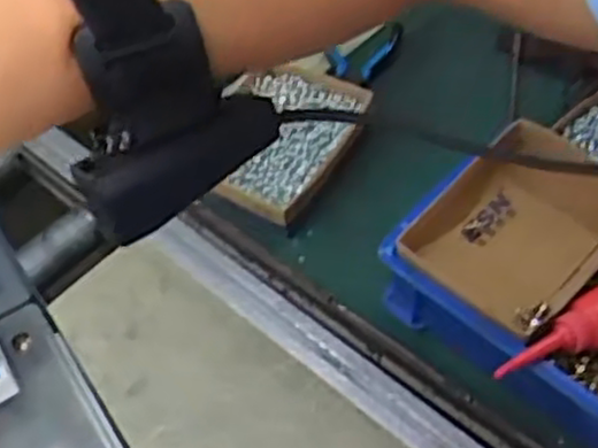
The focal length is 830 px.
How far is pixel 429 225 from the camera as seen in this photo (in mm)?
718

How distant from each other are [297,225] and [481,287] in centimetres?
20.1

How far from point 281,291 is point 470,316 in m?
0.211

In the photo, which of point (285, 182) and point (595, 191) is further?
point (285, 182)

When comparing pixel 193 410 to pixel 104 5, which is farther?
pixel 193 410

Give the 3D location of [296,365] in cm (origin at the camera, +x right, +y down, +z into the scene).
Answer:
(-0.3, 12.7, 74.6)

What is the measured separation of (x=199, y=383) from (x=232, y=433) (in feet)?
0.186

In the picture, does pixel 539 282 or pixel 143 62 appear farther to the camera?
pixel 539 282

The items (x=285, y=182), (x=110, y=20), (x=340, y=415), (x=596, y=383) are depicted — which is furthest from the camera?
(x=285, y=182)

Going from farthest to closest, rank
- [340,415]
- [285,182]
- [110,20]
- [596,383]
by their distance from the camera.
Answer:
[285,182]
[340,415]
[596,383]
[110,20]

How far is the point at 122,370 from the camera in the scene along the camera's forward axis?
2.416 ft

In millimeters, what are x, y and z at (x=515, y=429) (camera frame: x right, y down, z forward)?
(177, 168, 673)

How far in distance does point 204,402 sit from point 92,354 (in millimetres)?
110

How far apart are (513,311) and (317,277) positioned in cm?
19.3

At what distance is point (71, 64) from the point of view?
229 millimetres

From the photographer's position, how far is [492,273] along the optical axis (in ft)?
2.283

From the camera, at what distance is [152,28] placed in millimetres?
234

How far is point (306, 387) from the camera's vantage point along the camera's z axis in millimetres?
733

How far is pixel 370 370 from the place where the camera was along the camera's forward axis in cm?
73.7

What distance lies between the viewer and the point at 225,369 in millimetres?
746

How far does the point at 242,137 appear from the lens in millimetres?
292

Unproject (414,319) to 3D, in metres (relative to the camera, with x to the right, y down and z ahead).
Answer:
(0.102, 0.085, 0.731)

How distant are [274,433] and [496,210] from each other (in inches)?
10.73
